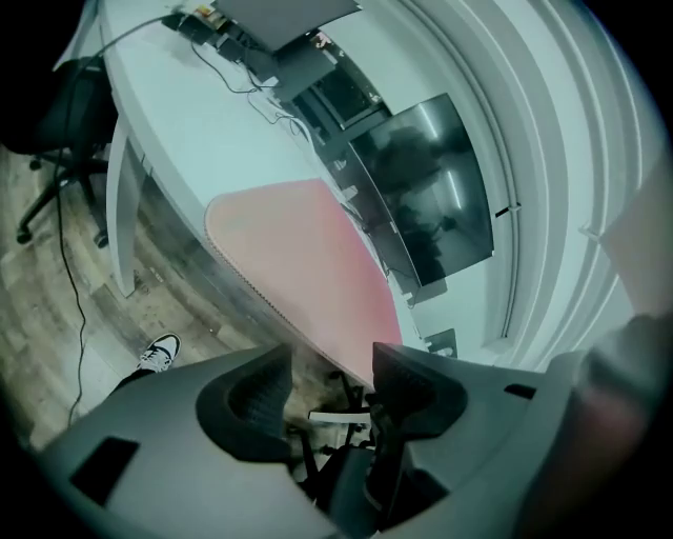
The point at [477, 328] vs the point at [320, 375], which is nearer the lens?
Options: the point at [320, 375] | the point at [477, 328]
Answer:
the point at [320, 375]
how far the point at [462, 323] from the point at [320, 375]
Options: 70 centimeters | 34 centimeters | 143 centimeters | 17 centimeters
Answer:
143 centimeters
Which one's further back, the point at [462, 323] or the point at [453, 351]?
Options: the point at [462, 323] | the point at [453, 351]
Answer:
the point at [462, 323]
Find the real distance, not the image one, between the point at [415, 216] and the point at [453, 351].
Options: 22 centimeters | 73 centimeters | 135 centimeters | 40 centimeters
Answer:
135 centimeters
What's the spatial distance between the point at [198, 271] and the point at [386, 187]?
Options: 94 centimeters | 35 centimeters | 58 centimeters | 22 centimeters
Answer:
94 centimeters
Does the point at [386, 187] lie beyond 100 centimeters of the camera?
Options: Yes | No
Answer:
No
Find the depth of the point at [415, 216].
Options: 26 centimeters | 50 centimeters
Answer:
50 centimeters
